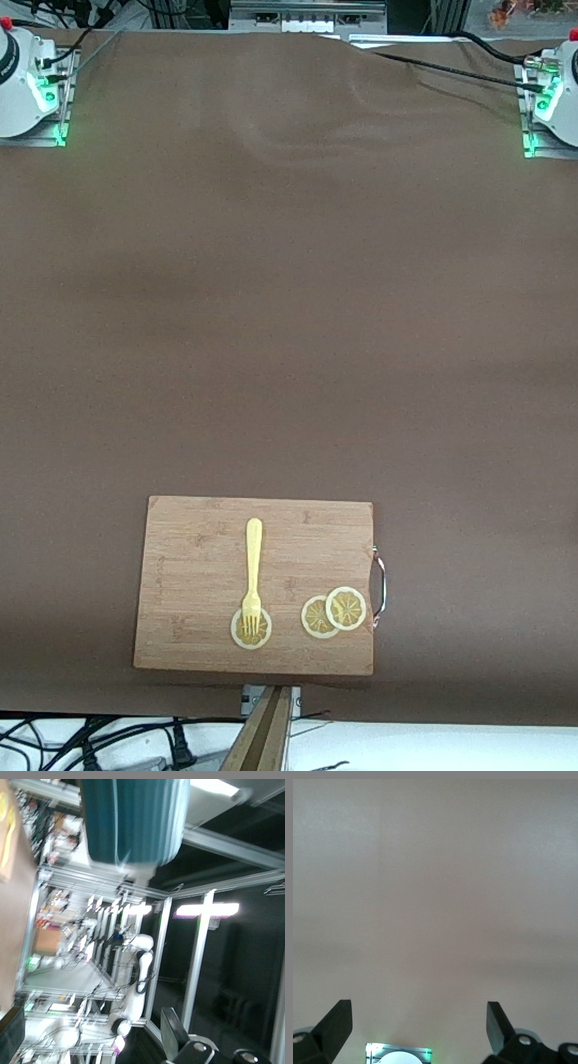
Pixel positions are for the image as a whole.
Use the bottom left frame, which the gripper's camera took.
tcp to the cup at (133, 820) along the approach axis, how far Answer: 11.2 cm.
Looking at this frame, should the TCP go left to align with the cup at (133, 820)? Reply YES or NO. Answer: NO.
